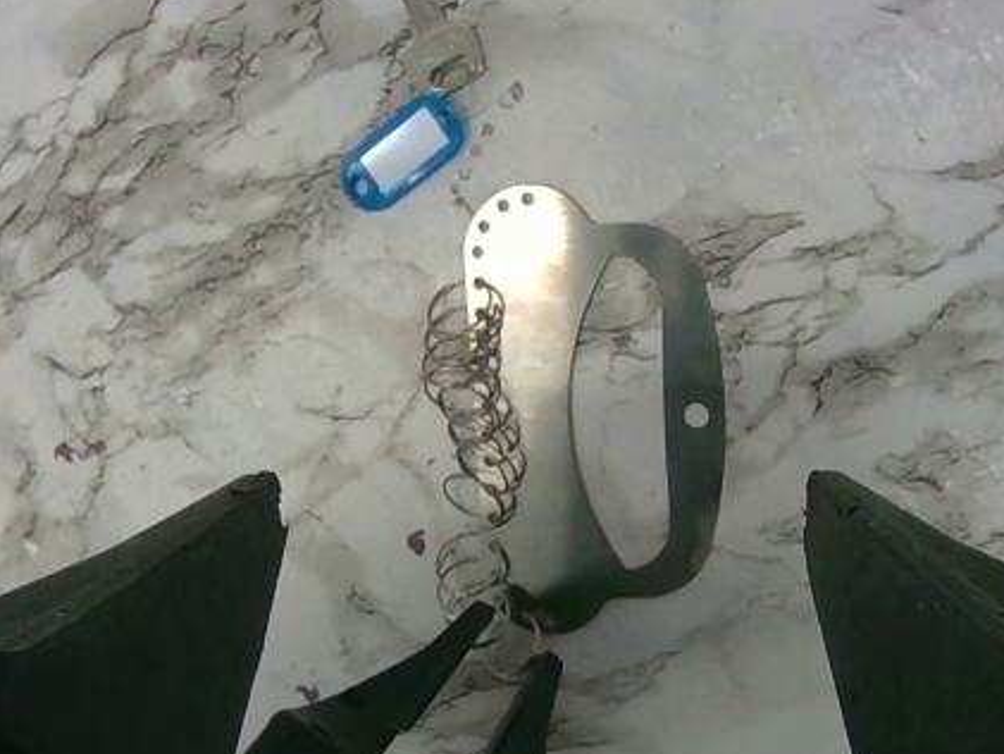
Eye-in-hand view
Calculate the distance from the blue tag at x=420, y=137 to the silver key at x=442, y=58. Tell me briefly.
Somewhere around 0.026 m.
